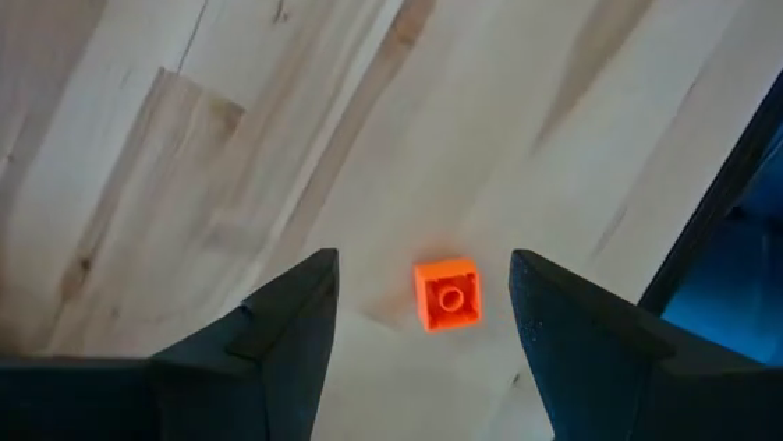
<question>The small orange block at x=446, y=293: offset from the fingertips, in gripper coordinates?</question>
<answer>0.8 inches to the right, 3.4 inches down, 5.0 inches forward</answer>
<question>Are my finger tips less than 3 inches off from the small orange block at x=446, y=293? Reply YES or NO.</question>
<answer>NO</answer>
